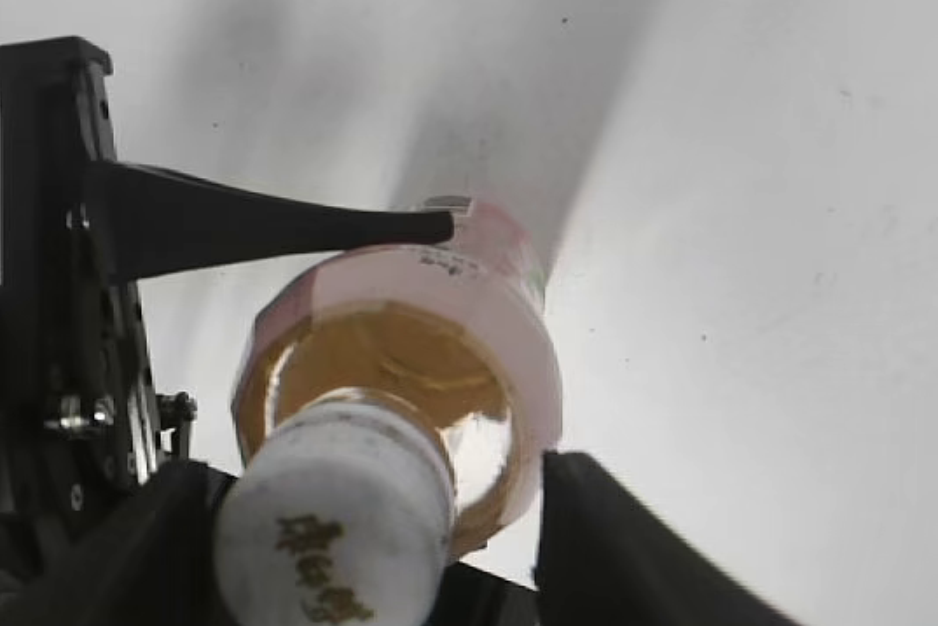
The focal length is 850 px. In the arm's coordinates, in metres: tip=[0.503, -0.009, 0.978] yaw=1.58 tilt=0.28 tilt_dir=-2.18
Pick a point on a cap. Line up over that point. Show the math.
Cap: at (336, 555)
Where the gripper would land: (374, 518)
Gap right in the image ≈ 0.000 m
Gap up in the image ≈ 0.005 m (as if seen from straight overhead; perspective puts the point's pixel below the landing spot)
Image right, in the arm's axes = (cos(yaw), sin(yaw)) = (cos(1.58), sin(1.58)) = (-0.009, 1.000)
Image up, in the arm's axes = (-sin(yaw), cos(yaw)) = (-1.000, -0.009)
Move = gap right × image right + gap up × image up = 0.000 × (-0.009, 1.000) + 0.005 × (-1.000, -0.009) = (-0.005, 0.000) m
New position = tip + move = (0.503, -0.009) + (-0.005, 0.000) = (0.498, -0.009) m
Length of the move = √((-0.005)² + 0.000²) = 0.005 m
Lined up before the move (within 0.02 m)? 0.005 < 0.02, so yes
